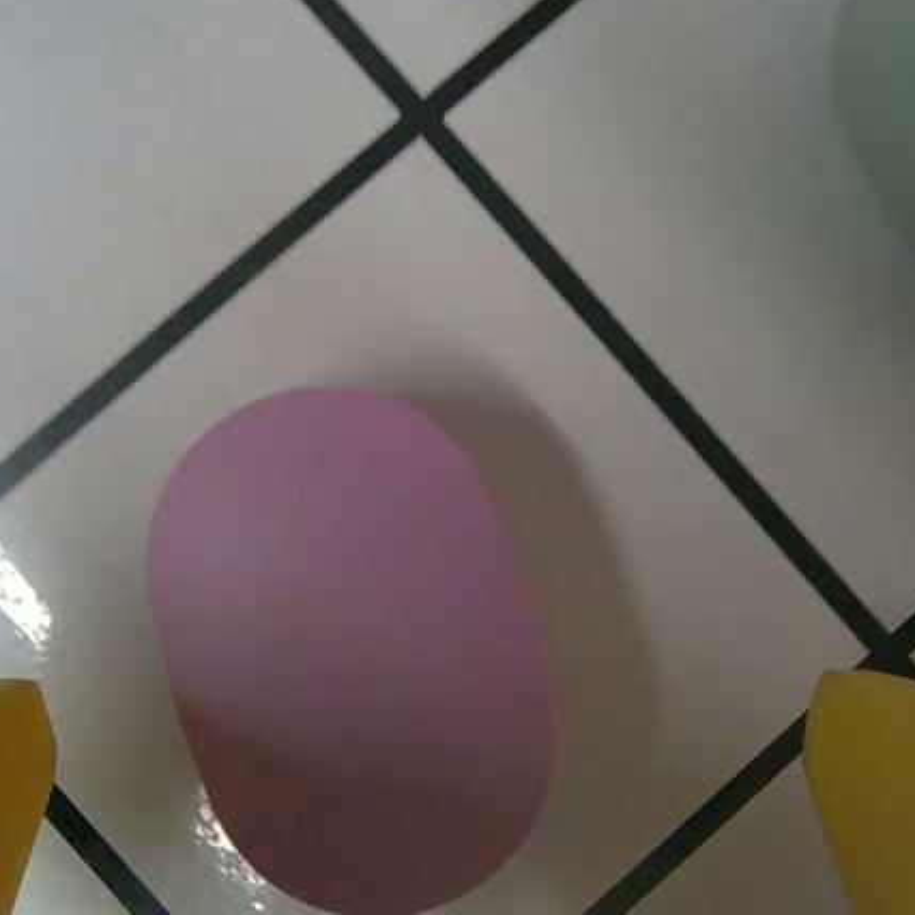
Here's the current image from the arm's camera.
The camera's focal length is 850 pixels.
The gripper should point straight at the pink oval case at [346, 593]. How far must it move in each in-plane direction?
The horizontal and vertical correction to target the pink oval case at [346, 593] is 0.4 inches to the left and 0.5 inches up.
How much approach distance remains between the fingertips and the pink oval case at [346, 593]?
Along the tool axis, the pink oval case at [346, 593] sits beyond the tool tip by 0.3 inches.
